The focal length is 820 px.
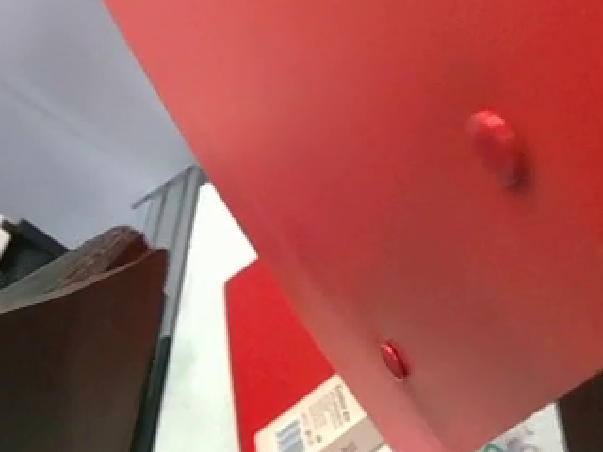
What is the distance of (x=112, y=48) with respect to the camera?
2.631 feet

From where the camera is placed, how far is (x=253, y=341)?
563mm

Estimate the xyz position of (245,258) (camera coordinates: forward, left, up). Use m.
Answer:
(0.681, 0.044, -0.026)

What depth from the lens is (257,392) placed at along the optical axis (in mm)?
516

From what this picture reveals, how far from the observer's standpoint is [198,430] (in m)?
0.564

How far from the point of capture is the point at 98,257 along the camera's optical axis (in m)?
0.127

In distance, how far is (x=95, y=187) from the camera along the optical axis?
0.899m

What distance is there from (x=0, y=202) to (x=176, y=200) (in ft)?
0.677

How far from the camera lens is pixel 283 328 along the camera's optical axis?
0.547 m

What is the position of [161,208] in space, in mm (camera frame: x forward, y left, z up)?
(867, 144, 20)

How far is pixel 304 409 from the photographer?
47.3cm

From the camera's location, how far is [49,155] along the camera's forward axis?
0.875 m

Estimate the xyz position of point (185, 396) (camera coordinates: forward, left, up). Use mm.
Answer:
(602, 81, -120)
